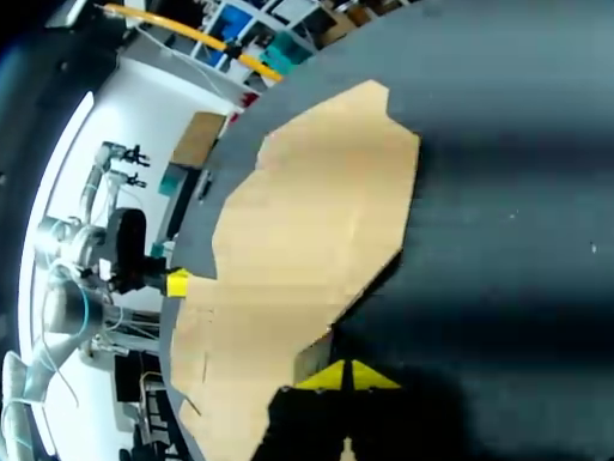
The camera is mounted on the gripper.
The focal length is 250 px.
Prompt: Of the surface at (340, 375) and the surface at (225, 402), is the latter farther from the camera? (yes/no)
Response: yes

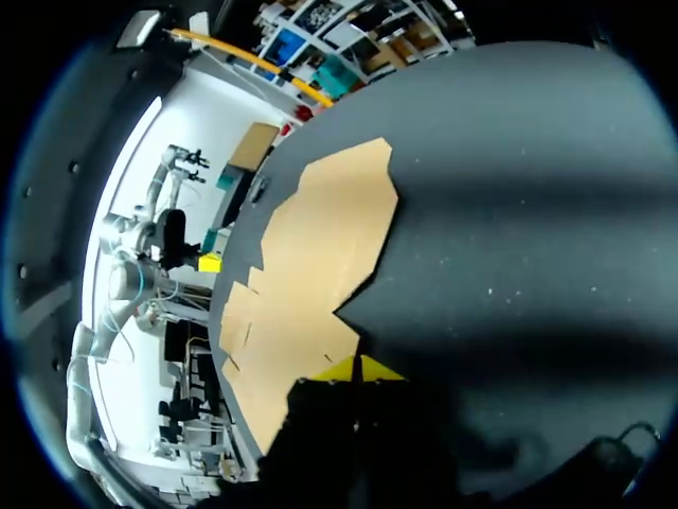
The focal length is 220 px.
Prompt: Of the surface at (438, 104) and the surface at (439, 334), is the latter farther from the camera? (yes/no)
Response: no

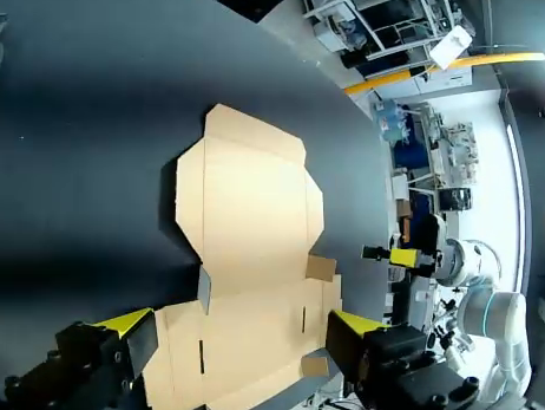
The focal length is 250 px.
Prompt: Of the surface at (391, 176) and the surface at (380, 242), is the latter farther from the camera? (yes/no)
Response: no

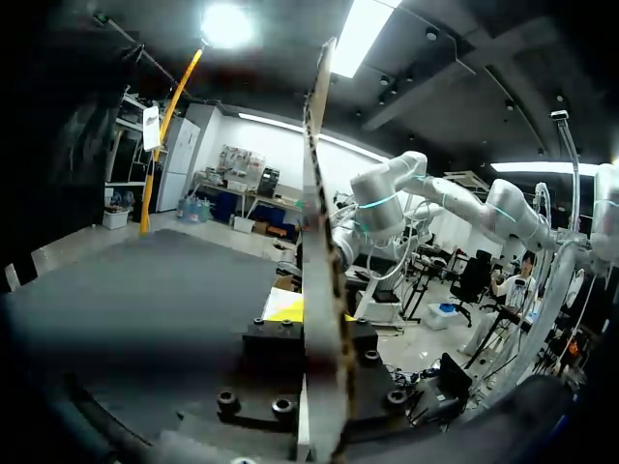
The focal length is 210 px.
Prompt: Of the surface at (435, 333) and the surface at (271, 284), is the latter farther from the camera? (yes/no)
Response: no

